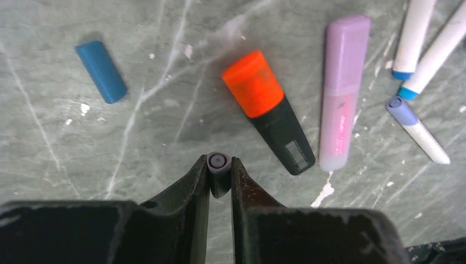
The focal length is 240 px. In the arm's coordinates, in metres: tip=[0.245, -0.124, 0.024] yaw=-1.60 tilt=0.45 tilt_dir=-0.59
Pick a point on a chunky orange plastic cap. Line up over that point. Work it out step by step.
Chunky orange plastic cap: pixel (248, 77)
Going straight down, the gripper lands at: (216, 143)
Error right in the image ≈ 0.017 m
Error up in the image ≈ 0.051 m
Image right, in the arm's axes = (cos(yaw), sin(yaw)) = (cos(-1.60), sin(-1.60)) = (-0.029, -1.000)
Image up, in the arm's axes = (-sin(yaw), cos(yaw)) = (1.000, -0.029)
Move = error right × image right + error up × image up = 0.017 × (-0.029, -1.000) + 0.051 × (1.000, -0.029) = (0.051, -0.018) m
Goal = tip + move = (0.245, -0.124) + (0.051, -0.018) = (0.296, -0.142) m
Length of the move = √(0.051² + (-0.018)²) = 0.054 m
Lined up to begin with (within 0.02 m)? 0.054 ≥ 0.02, so no
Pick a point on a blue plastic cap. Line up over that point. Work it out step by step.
Blue plastic cap: pixel (93, 53)
Going straight down, the gripper lands at: (216, 143)
Error right in the image ≈ -0.061 m
Error up in the image ≈ 0.065 m
Image right, in the arm's axes = (cos(yaw), sin(yaw)) = (cos(-1.60), sin(-1.60)) = (-0.029, -1.000)
Image up, in the arm's axes = (-sin(yaw), cos(yaw)) = (1.000, -0.029)
Move = error right × image right + error up × image up = -0.061 × (-0.029, -1.000) + 0.065 × (1.000, -0.029) = (0.067, 0.059) m
Goal = tip + move = (0.245, -0.124) + (0.067, 0.059) = (0.312, -0.065) m
Length of the move = √(0.067² + 0.059²) = 0.089 m
Lined up to begin with (within 0.02 m)? 0.089 ≥ 0.02, so no
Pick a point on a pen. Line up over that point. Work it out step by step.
Pen: pixel (450, 36)
Going straight down, the gripper lands at: (216, 143)
Error right in the image ≈ 0.164 m
Error up in the image ≈ 0.069 m
Image right, in the arm's axes = (cos(yaw), sin(yaw)) = (cos(-1.60), sin(-1.60)) = (-0.029, -1.000)
Image up, in the arm's axes = (-sin(yaw), cos(yaw)) = (1.000, -0.029)
Move = error right × image right + error up × image up = 0.164 × (-0.029, -1.000) + 0.069 × (1.000, -0.029) = (0.064, -0.166) m
Goal = tip + move = (0.245, -0.124) + (0.064, -0.166) = (0.309, -0.290) m
Length of the move = √(0.064² + (-0.166)²) = 0.178 m
Lined up to begin with (within 0.02 m)? 0.178 ≥ 0.02, so no
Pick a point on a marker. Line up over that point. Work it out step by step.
Marker: pixel (348, 29)
Going straight down, the gripper lands at: (216, 143)
Error right in the image ≈ 0.073 m
Error up in the image ≈ 0.075 m
Image right, in the arm's axes = (cos(yaw), sin(yaw)) = (cos(-1.60), sin(-1.60)) = (-0.029, -1.000)
Image up, in the arm's axes = (-sin(yaw), cos(yaw)) = (1.000, -0.029)
Move = error right × image right + error up × image up = 0.073 × (-0.029, -1.000) + 0.075 × (1.000, -0.029) = (0.073, -0.075) m
Goal = tip + move = (0.245, -0.124) + (0.073, -0.075) = (0.318, -0.199) m
Length of the move = √(0.073² + (-0.075)²) = 0.105 m
Lined up to begin with (within 0.02 m)? 0.105 ≥ 0.02, so no
